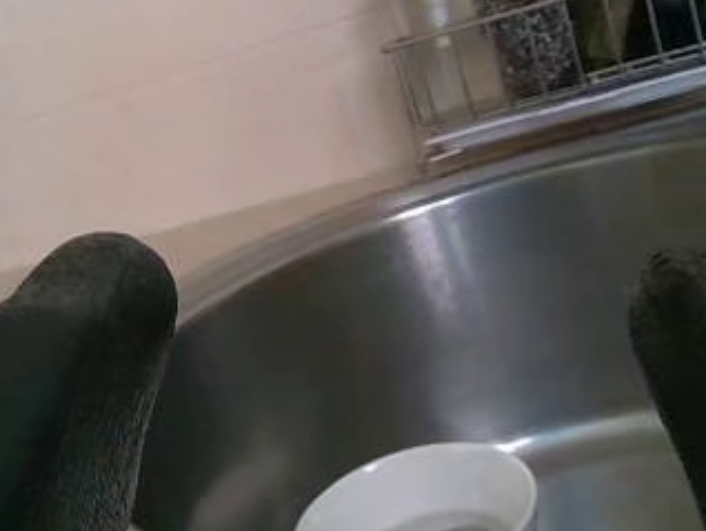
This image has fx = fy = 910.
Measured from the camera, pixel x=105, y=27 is 0.671 m away.
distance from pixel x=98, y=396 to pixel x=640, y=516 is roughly 0.441 m
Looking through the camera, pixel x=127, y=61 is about 0.675 m away.
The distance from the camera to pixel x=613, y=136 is 0.530 m.
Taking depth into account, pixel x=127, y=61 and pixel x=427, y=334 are 0.323 m apart.
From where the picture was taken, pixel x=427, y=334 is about 0.530 m away.
